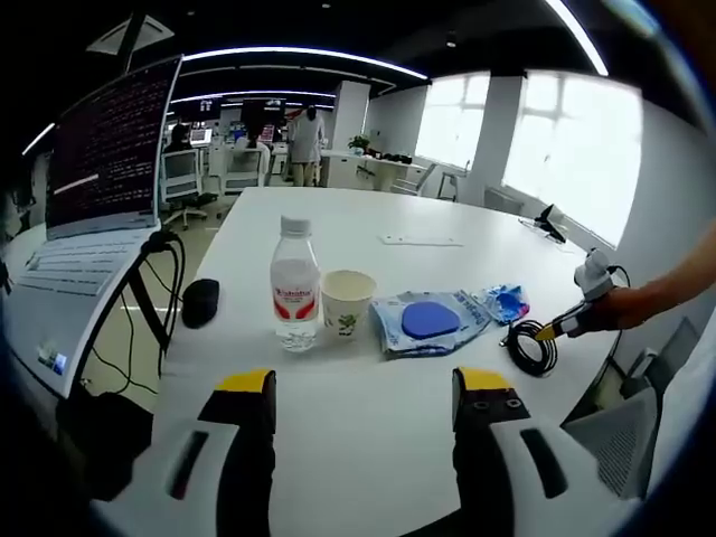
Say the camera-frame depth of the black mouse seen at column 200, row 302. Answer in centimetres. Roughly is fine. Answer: It's 29 centimetres away.
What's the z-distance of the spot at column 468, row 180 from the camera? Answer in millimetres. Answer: Approximately 1658 millimetres.
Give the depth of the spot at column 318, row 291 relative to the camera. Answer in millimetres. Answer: It's about 254 millimetres away.
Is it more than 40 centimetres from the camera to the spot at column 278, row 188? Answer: Yep.
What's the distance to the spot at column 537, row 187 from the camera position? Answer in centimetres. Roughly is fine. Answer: Roughly 215 centimetres.
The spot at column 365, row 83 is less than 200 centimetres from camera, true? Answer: Nope.
